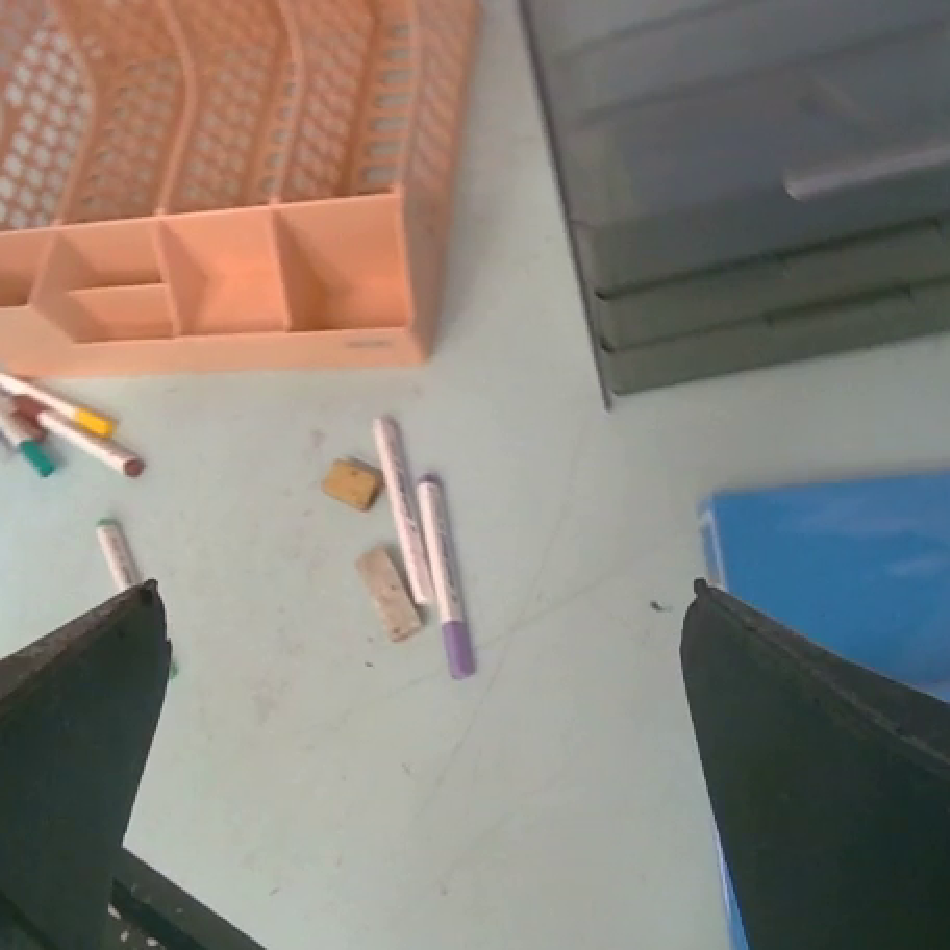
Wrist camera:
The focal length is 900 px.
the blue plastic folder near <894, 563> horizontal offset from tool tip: 232 millimeters to the right.
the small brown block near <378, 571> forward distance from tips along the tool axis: 213 millimeters.
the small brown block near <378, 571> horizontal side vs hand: Left.
